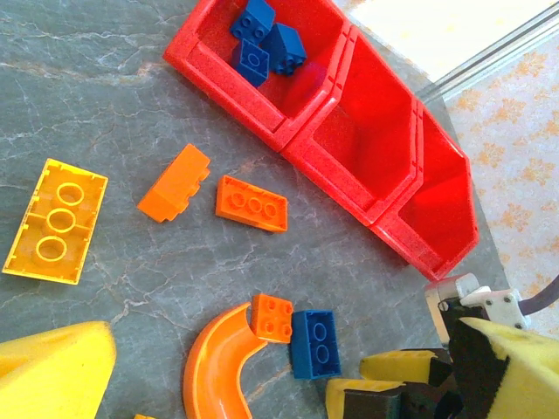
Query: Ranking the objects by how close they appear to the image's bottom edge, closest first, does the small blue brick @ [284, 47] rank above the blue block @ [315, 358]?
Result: no
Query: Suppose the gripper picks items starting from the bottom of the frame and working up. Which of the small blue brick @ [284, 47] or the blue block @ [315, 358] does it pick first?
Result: the blue block
